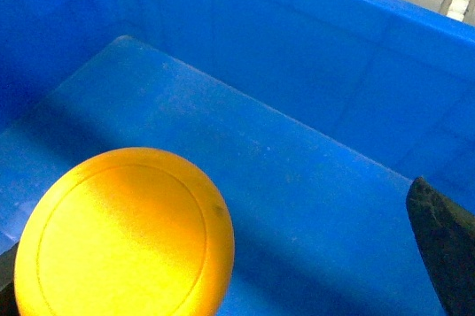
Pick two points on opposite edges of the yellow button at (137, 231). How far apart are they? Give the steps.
True size ≈ 4.1 cm
Opposite edges: (24, 231), (232, 231)
Size in the image = 232 - 24 = 208 px
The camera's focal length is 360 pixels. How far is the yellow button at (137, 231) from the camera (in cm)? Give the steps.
Depth = focal length × true size / size in the image = 360 × 4.1 / 208 = 7.1 cm
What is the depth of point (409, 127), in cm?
27.4
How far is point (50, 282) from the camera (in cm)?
6.4
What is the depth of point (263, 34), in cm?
29.0
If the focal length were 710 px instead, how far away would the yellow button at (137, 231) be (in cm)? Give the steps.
Depth = focal length × true size / size in the image = 710 × 4.1 / 208 = 14.0 cm
